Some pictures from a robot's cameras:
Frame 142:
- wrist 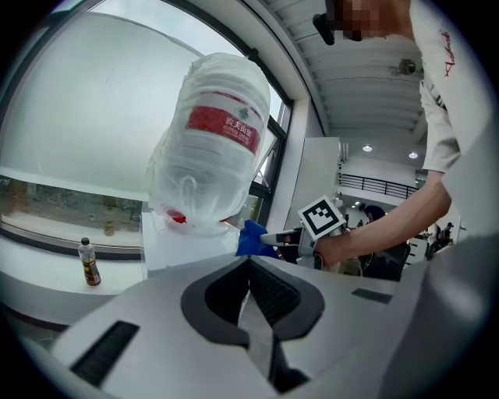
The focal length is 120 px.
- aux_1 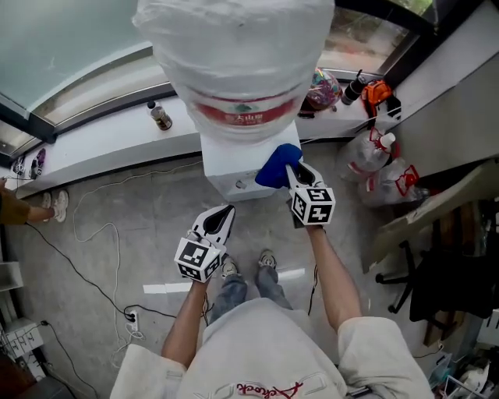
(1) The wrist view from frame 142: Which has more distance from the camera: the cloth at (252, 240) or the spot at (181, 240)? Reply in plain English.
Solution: Seen from the camera, of the spot at (181, 240) and the cloth at (252, 240) the further one is the cloth at (252, 240).
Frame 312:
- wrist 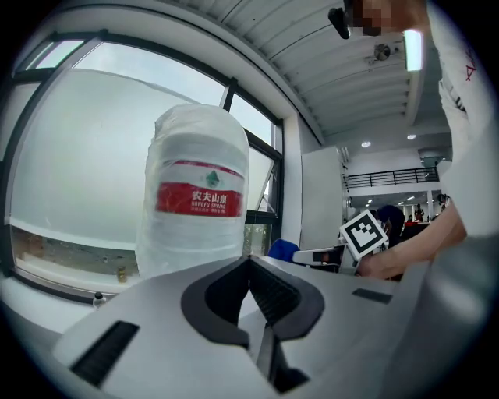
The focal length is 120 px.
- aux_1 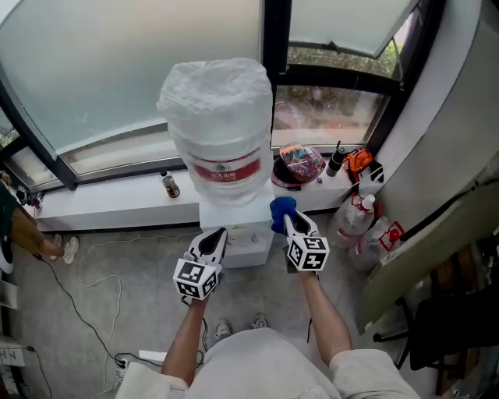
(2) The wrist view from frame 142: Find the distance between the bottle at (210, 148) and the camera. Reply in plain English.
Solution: The bottle at (210, 148) sits 20.6 cm from the camera.
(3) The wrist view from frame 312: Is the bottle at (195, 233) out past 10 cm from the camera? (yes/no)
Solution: yes
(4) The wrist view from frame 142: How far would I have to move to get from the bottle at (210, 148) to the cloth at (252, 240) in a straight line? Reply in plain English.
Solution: In the real scene, the bottle at (210, 148) and the cloth at (252, 240) are separated by 23.0 cm, point to point.
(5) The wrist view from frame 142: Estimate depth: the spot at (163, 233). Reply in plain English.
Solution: The spot at (163, 233) lies at roughly 21.8 cm from the camera.
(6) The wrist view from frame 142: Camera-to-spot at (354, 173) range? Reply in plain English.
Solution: The spot at (354, 173) has a depth from the camera of 543.0 cm.
